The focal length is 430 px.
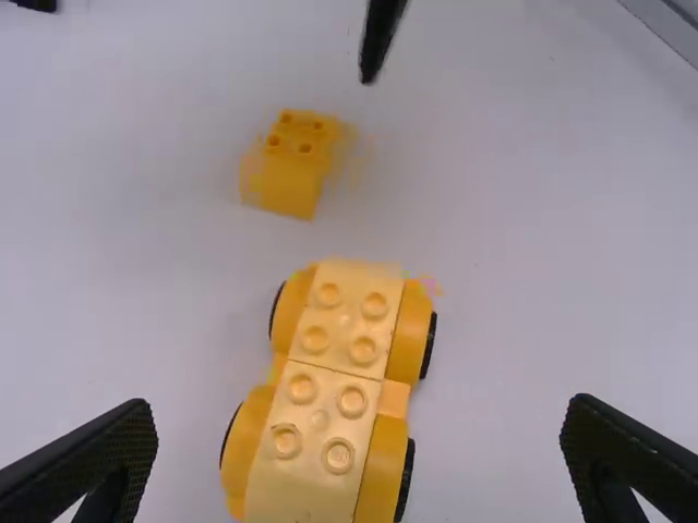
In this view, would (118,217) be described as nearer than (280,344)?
No

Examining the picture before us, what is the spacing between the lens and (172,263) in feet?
0.655

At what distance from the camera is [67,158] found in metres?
0.233

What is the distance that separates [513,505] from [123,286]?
0.185m

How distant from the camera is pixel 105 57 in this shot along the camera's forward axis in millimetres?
276

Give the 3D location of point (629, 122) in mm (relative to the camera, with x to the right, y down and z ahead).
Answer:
(155, -82, 241)

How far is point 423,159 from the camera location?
22.9cm

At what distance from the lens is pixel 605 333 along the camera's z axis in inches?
7.08

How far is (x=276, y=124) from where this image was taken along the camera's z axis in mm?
209

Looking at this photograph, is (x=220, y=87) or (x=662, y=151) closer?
(x=662, y=151)

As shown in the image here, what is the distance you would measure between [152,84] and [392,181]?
6.52 inches

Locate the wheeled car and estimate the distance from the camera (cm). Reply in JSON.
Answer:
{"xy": [326, 375], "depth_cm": 13.4}

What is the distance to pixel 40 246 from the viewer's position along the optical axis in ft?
0.672

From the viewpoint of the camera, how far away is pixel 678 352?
176 mm

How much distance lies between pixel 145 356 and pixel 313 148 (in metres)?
0.118

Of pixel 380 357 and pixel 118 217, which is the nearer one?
pixel 380 357

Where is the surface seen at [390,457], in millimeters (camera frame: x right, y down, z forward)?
(10, 57, 125)

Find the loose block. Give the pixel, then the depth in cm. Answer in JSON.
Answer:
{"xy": [289, 165], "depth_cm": 20.0}

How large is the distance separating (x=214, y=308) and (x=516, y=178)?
164 millimetres
